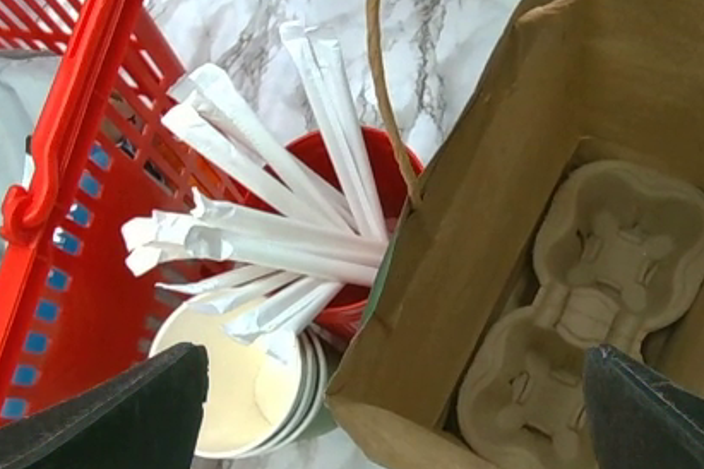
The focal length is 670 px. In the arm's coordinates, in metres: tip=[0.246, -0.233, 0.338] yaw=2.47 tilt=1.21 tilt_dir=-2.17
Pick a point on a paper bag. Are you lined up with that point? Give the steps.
Paper bag: at (703, 24)
Going straight down, the gripper lands at: (501, 452)
Error right in the image ≈ 0.107 m
Error up in the image ≈ 0.162 m
Image right, in the arm's axes = (cos(yaw), sin(yaw)) = (cos(2.47), sin(2.47)) = (-0.783, 0.622)
Image up, in the arm's axes = (-sin(yaw), cos(yaw)) = (-0.622, -0.783)
Move = error right × image right + error up × image up = 0.107 × (-0.783, 0.622) + 0.162 × (-0.622, -0.783) = (-0.185, -0.060) m
New position = tip + move = (0.246, -0.233) + (-0.185, -0.060) = (0.061, -0.293) m
Length of the move = √((-0.185)² + (-0.060)²) = 0.194 m
Lined up (within 0.02 m)? 0.194 ≥ 0.02, so no
